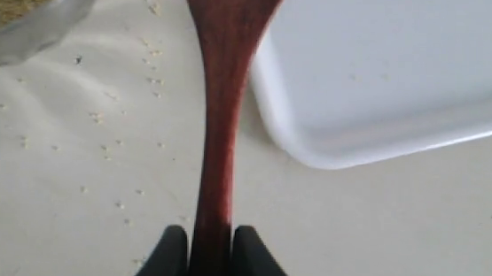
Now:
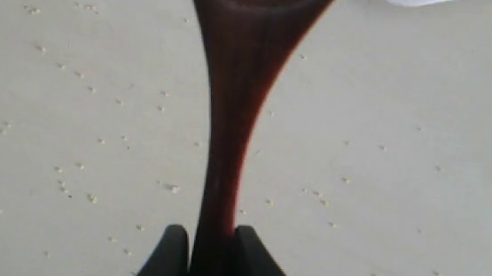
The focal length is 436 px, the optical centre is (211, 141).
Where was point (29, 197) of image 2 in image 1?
out of view
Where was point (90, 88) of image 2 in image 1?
out of view
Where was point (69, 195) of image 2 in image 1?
out of view
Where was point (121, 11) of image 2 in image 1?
[7, 181]
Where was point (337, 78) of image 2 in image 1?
hidden
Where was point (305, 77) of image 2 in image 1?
hidden
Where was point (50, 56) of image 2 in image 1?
out of view
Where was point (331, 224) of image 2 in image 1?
out of view
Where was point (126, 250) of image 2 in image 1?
out of view
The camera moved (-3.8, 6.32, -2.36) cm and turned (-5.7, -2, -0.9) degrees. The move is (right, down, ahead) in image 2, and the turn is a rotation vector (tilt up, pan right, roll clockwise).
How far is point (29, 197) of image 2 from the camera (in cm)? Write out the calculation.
Same point in image 1: out of view, so can't triangulate
Depth ≈ 20.9 cm
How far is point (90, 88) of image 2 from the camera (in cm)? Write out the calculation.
Same point in image 1: out of view, so can't triangulate
Depth ≈ 21.8 cm
